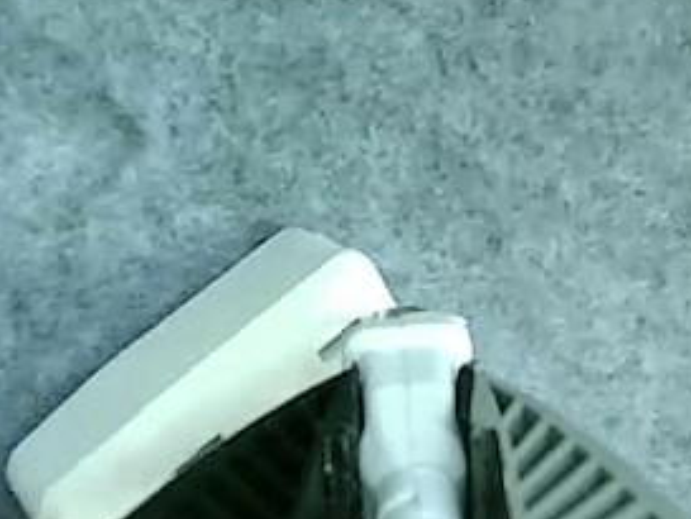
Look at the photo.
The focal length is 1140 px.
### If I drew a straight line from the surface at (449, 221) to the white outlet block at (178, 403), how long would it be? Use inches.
1.6

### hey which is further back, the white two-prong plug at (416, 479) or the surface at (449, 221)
surface at (449, 221)

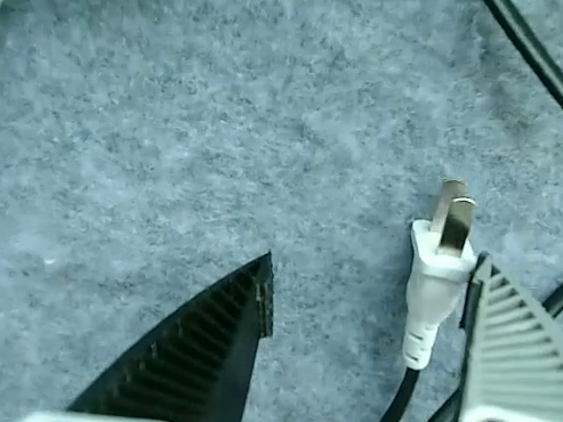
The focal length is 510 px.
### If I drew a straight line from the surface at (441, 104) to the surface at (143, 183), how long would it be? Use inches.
3.2

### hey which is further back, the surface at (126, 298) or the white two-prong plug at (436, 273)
surface at (126, 298)

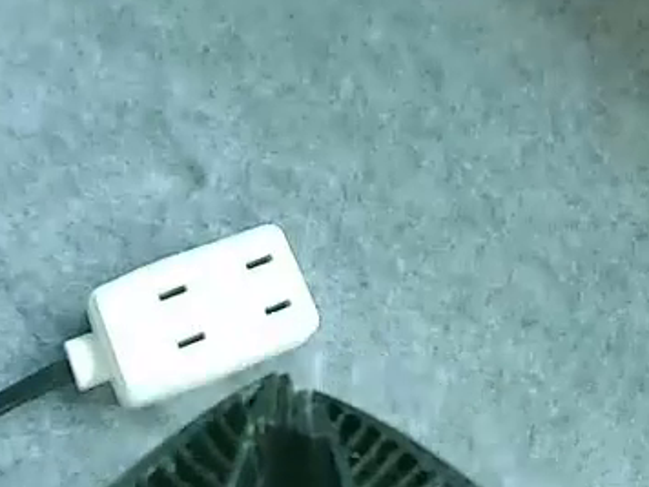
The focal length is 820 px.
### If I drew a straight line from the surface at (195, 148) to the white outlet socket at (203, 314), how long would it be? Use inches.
2.1

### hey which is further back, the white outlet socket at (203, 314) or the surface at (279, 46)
surface at (279, 46)

